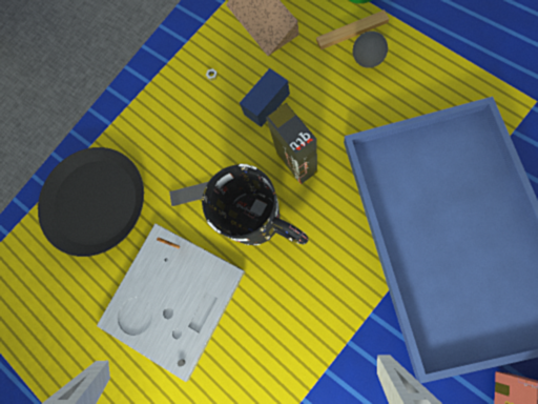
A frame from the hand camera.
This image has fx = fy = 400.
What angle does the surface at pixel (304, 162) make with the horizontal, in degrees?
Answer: 90
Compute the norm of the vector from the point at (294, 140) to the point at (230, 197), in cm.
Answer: 12.2
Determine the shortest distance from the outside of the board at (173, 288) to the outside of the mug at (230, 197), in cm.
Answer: 2.7
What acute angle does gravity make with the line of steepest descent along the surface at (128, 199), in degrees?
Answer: 90
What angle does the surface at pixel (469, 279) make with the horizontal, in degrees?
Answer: 0
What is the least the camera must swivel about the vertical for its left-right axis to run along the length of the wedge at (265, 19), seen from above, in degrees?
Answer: 56
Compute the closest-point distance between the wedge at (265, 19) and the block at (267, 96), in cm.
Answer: 4.0
